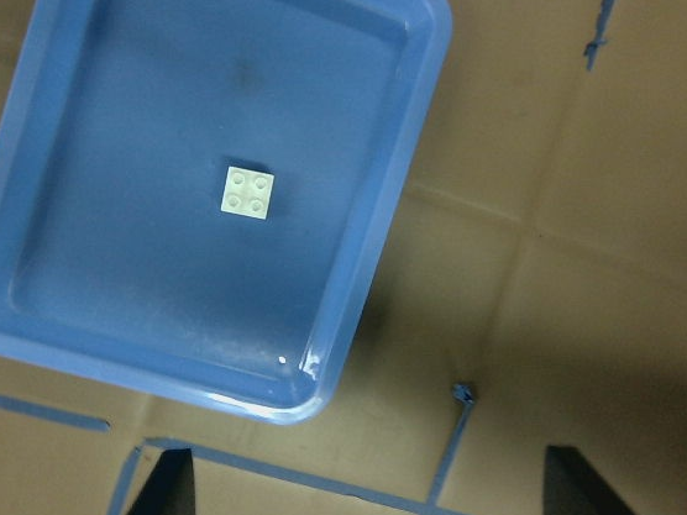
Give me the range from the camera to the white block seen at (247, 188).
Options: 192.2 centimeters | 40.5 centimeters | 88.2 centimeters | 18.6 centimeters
40.5 centimeters
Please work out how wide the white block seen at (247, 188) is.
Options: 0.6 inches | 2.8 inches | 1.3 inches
1.3 inches
